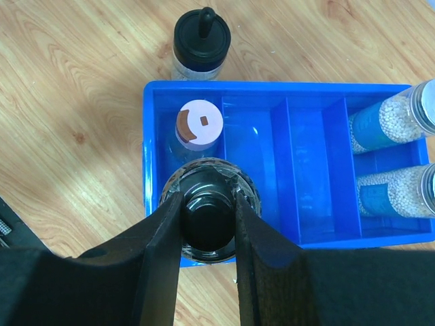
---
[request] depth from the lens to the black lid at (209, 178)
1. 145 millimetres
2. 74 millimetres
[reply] 1
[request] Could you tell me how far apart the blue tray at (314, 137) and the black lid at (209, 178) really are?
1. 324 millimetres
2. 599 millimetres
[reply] 1
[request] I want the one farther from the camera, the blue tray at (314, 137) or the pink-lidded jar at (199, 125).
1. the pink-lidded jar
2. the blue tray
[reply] 2
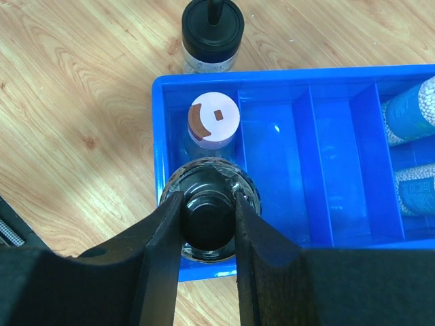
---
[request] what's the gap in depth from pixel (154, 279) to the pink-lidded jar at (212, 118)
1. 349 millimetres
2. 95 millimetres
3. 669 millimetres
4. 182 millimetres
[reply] 4
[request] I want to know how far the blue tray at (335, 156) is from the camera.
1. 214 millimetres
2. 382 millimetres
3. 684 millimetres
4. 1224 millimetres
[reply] 2
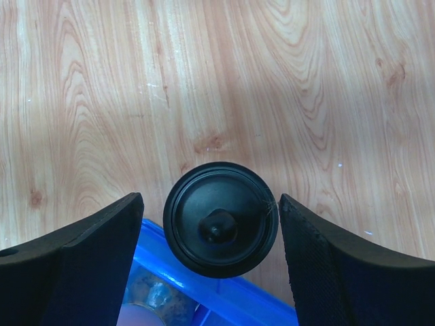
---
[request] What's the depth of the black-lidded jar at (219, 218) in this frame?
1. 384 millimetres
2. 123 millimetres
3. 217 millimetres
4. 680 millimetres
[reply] 2
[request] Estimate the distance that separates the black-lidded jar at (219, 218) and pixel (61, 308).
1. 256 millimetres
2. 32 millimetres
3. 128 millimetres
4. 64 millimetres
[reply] 4
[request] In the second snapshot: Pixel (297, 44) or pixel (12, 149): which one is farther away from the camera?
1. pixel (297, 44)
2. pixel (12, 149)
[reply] 1
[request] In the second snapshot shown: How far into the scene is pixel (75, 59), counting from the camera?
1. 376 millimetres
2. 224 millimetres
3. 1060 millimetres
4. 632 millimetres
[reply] 1
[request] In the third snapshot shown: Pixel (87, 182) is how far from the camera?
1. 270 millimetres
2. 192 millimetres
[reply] 1
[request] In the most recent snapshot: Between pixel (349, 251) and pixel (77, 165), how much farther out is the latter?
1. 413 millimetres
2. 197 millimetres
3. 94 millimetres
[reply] 2
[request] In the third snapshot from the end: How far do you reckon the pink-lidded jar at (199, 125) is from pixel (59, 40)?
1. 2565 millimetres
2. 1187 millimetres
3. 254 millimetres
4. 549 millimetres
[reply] 3
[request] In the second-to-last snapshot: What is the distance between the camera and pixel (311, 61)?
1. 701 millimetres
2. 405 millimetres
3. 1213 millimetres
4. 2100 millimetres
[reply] 2
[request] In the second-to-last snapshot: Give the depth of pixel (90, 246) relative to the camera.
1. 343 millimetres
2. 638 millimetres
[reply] 1
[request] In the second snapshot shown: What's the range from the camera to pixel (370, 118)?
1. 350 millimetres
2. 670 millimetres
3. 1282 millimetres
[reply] 1
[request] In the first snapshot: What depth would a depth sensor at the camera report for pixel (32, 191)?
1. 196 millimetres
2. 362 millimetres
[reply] 2
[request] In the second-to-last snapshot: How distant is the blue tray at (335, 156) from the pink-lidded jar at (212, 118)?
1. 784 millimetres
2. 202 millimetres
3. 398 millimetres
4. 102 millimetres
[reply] 2
